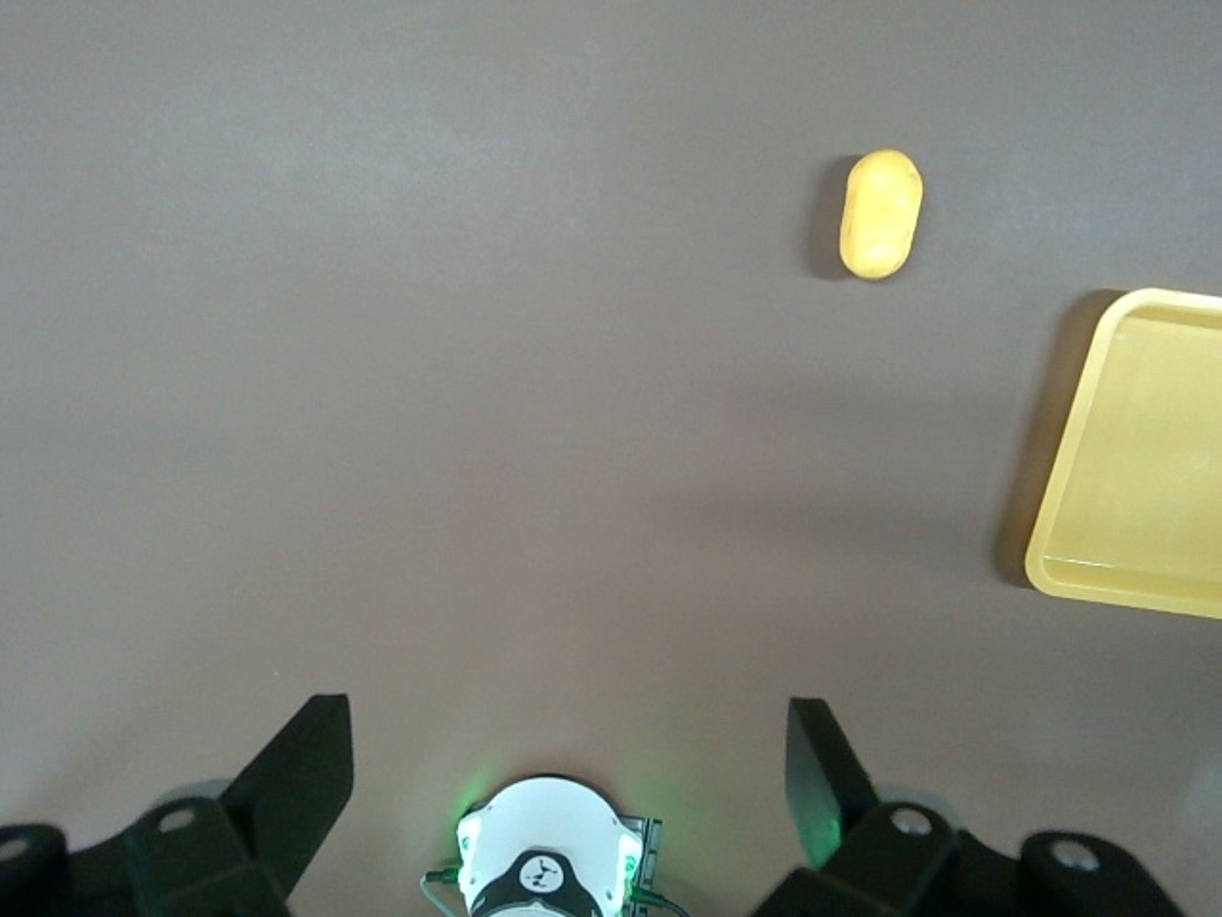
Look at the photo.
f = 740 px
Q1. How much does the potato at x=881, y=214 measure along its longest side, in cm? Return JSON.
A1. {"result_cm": 8.9}

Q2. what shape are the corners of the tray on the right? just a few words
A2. rounded corners

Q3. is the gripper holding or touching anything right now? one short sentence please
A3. no, the gripper is open and isn't holding anything.

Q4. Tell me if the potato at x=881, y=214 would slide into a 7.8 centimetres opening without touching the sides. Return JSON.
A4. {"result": true}

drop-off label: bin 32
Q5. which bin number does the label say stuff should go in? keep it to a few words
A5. bin 32

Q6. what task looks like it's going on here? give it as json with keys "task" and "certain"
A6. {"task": "possibly picking up the small yellow object and putting it in the tray", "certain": false}

